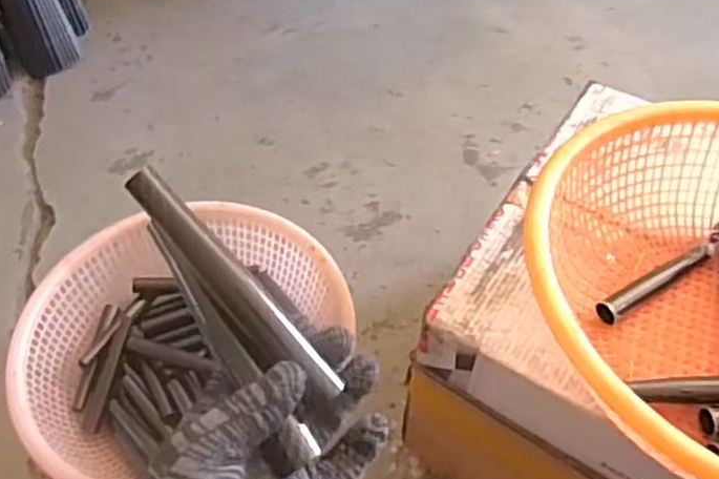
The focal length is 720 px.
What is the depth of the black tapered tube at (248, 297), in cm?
36.0
